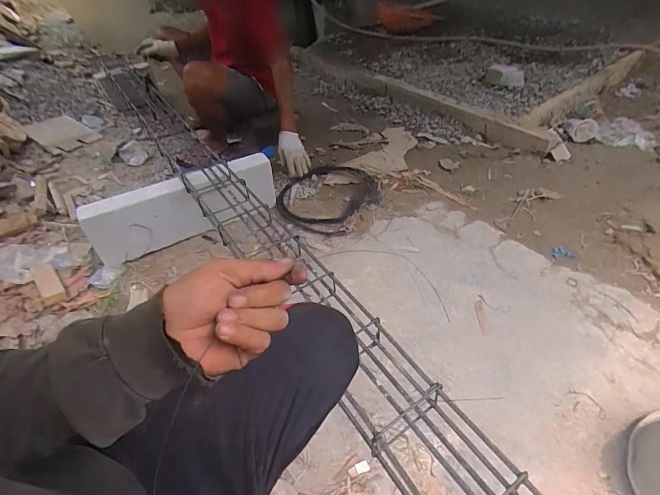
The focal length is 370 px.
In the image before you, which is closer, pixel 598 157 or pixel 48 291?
pixel 48 291

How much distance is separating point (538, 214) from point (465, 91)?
2.769ft

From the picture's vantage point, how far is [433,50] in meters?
2.203

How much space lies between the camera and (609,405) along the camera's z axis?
2.617 ft

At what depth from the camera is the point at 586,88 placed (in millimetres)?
1826

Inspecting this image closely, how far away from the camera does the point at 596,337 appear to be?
91.5cm

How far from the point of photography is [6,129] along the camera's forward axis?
1824 millimetres

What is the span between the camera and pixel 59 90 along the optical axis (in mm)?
2211

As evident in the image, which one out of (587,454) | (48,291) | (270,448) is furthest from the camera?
(48,291)

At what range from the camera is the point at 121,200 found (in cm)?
110.1

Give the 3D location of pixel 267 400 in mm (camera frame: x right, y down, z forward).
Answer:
(-69, 168, 411)

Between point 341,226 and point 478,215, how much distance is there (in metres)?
0.480

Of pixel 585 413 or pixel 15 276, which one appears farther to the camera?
pixel 15 276

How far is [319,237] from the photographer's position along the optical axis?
49.56 inches

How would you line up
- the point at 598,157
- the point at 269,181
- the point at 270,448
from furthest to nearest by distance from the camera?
the point at 598,157 > the point at 269,181 > the point at 270,448

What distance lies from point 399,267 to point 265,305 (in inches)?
33.50

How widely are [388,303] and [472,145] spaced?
97.7cm

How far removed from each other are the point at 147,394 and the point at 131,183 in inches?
61.84

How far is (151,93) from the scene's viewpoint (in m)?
1.700

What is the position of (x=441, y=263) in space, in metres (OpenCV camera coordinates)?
(0.337, 0.049, 1.127)

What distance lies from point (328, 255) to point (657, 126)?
1.670 meters

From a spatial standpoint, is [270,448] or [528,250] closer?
[270,448]

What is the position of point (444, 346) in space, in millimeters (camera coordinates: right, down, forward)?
(285, 245, 928)
